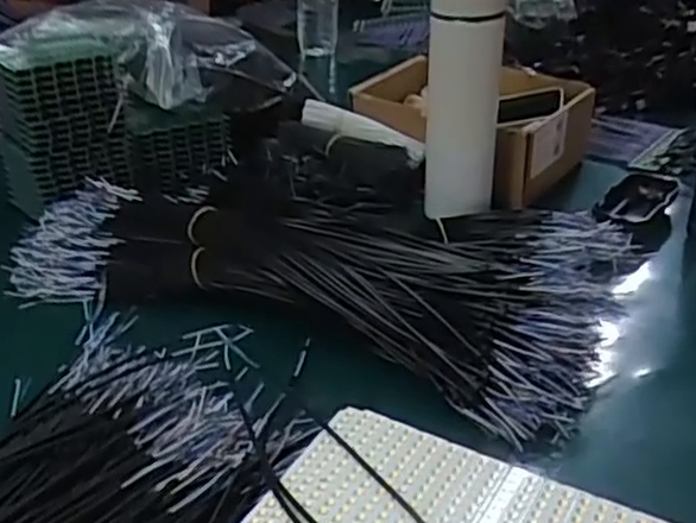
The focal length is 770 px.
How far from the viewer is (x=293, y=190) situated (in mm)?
772

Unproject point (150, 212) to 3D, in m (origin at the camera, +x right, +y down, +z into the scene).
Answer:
(-0.169, -0.042, 0.655)

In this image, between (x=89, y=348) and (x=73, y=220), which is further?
(x=73, y=220)

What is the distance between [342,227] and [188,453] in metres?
0.22

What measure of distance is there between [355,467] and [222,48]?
55.6 centimetres

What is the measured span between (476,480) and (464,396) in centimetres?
10.3

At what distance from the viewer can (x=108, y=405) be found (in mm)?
463

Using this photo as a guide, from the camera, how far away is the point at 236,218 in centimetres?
62.9

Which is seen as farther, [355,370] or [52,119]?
[52,119]

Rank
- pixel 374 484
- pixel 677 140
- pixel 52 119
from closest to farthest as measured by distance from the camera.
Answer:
1. pixel 374 484
2. pixel 52 119
3. pixel 677 140

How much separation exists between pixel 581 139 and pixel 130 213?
47.4 centimetres

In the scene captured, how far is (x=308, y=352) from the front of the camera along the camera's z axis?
561mm

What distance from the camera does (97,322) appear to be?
23.28 inches

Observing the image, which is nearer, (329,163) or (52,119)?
(52,119)

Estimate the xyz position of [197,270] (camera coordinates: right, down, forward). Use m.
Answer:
(-0.119, 0.007, 0.610)

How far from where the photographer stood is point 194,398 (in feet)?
1.60

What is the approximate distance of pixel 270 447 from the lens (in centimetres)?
46.7

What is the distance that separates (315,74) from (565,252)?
85.6 cm

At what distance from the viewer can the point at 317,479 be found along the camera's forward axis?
0.40m

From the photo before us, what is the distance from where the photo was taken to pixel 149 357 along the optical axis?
503 mm

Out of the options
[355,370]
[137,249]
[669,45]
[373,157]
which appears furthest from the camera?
[669,45]

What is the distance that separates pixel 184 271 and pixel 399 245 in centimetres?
17.3

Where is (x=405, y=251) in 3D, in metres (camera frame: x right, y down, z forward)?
(0.044, -0.008, 0.581)
